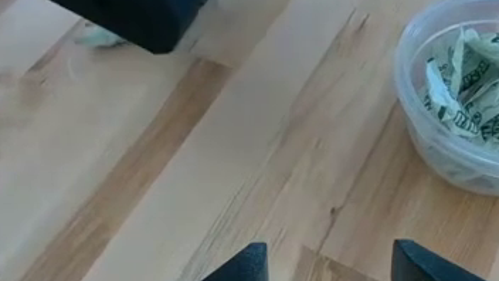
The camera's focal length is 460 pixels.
How far are you from the translucent whitish cup near [495, 7]? Measure from the fingertips. (Unit: millimeters) A rough figure will do. Return JSON.

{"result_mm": 185}

